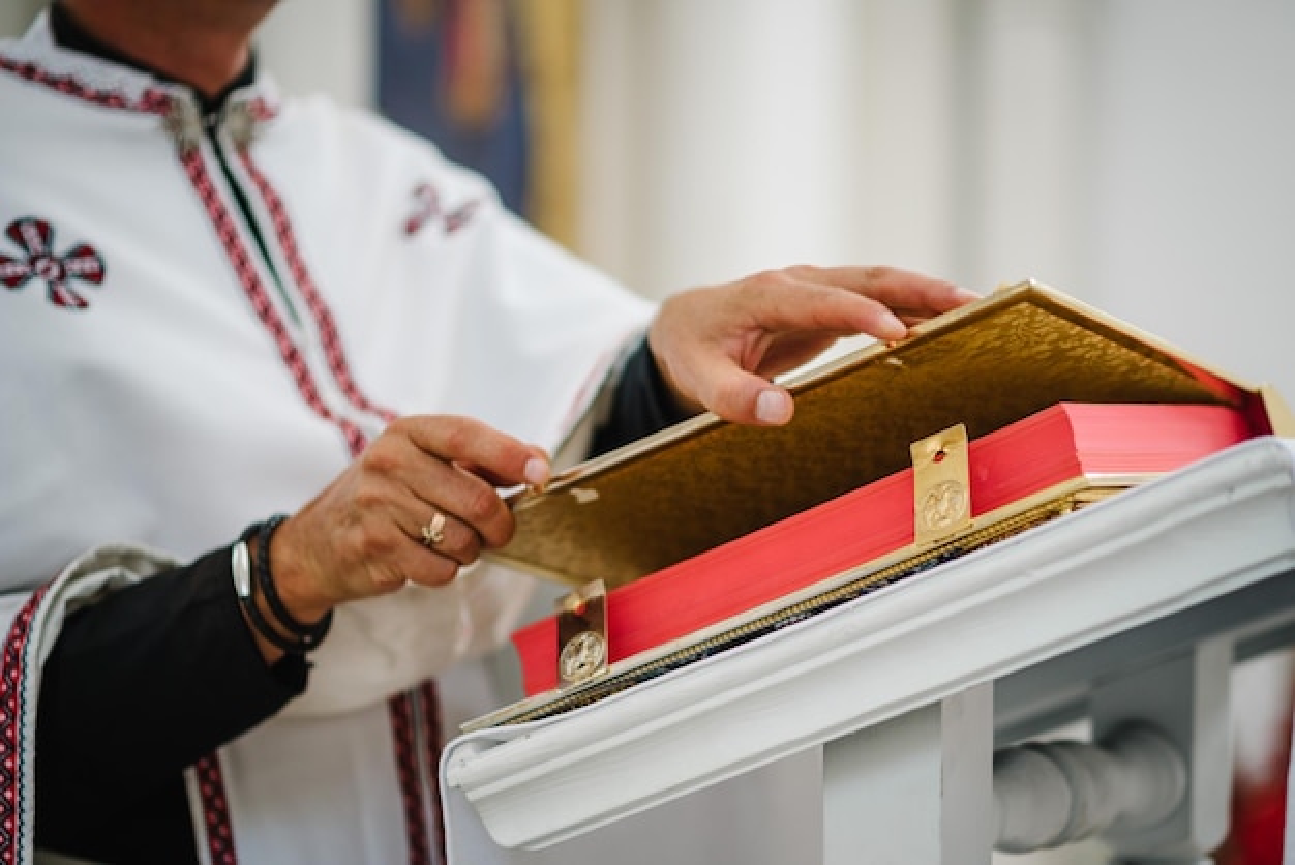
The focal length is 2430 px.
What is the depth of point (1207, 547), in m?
0.95
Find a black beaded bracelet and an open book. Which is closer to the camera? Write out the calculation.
Black beaded bracelet: at (272, 594), depth: about 134.3 cm
Open book: at (840, 462), depth: about 121.4 cm
Depths: 121.4 < 134.3
Answer: open book
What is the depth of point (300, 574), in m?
1.32
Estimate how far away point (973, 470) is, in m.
1.03
